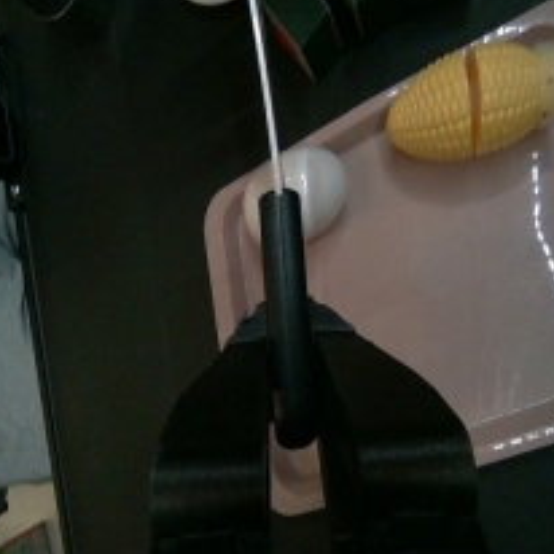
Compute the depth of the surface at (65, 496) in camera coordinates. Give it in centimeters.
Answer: From the viewpoint of this photo, the surface at (65, 496) is 33 centimeters away.
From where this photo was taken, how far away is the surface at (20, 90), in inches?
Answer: The surface at (20, 90) sits 15 inches from the camera.
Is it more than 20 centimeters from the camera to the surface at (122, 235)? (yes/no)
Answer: Yes.
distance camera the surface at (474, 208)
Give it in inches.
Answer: The camera is separated from the surface at (474, 208) by 9 inches.
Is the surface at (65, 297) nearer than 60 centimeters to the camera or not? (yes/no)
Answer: Yes.
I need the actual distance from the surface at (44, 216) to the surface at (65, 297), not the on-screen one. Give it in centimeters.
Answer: The vector from the surface at (44, 216) to the surface at (65, 297) has a length of 6 centimeters.
